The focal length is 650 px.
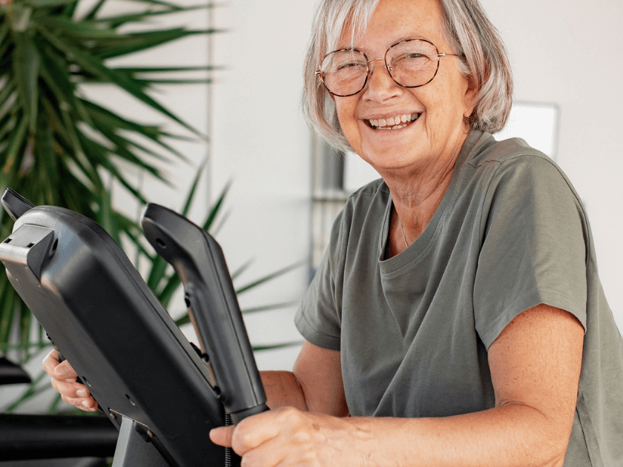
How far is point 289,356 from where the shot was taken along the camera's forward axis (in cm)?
305

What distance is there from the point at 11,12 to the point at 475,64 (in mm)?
1747

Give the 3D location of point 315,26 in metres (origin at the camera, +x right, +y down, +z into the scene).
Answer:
(0.01, -0.37, 1.17)

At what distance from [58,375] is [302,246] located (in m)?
2.10

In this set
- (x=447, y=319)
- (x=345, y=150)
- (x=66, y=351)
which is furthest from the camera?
(x=345, y=150)

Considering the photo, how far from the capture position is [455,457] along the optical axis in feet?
2.22

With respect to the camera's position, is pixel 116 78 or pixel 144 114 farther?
pixel 144 114

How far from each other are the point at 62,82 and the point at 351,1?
1429 millimetres

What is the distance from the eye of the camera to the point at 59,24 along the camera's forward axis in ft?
7.26

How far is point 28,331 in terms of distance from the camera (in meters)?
2.30

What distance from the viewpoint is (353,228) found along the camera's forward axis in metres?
1.25

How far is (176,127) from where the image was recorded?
275 cm

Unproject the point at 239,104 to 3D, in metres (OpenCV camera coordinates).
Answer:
(-0.32, -0.57, 2.91)

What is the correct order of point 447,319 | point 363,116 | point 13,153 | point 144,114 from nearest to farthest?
1. point 447,319
2. point 363,116
3. point 13,153
4. point 144,114

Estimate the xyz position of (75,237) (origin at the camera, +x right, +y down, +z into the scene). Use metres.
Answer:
(-0.21, 0.00, 0.58)

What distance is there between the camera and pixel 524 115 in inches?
127

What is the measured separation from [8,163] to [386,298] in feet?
5.16

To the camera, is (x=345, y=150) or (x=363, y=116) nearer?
(x=363, y=116)

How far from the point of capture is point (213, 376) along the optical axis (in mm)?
609

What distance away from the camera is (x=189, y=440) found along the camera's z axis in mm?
699

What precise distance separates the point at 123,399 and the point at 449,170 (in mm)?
666

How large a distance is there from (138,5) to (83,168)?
0.79m
